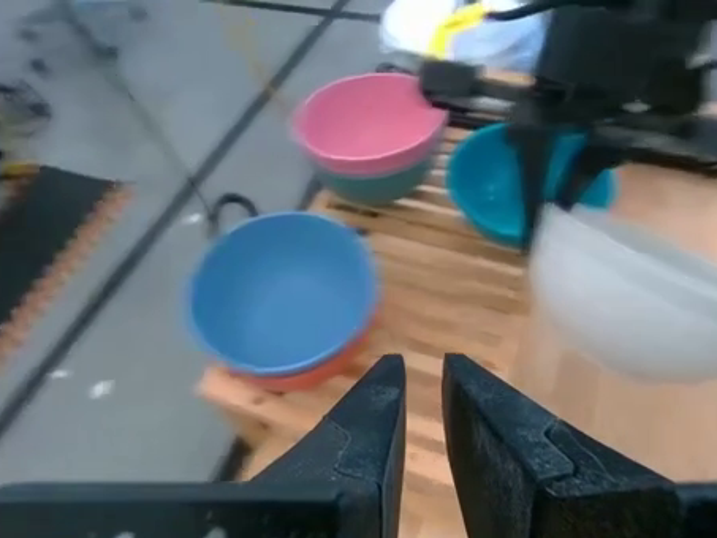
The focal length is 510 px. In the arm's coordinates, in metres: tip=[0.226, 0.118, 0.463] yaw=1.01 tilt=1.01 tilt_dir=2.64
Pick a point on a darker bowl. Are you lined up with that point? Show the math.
Darker bowl: at (390, 185)
Where the gripper would land if it went straight down: below the image
Error right in the image: about -0.030 m
Error up in the image: about 0.328 m
Image right, in the arm's axes = (cos(yaw), sin(yaw)) = (cos(1.01), sin(1.01)) = (0.532, 0.847)
Image up, in the arm's axes = (-sin(yaw), cos(yaw)) = (-0.847, 0.532)
Move = error right * image right + error up * image up = -0.030 * (0.532, 0.847) + 0.328 * (-0.847, 0.532) = (-0.294, 0.149) m
Goal = tip + move = (0.226, 0.118) + (-0.294, 0.149) = (-0.068, 0.267) m
Distance to move = sqrt((-0.294)^2 + 0.149^2) = 0.330 m
Lined up (within 0.02 m)? 0.330 >= 0.02, so no
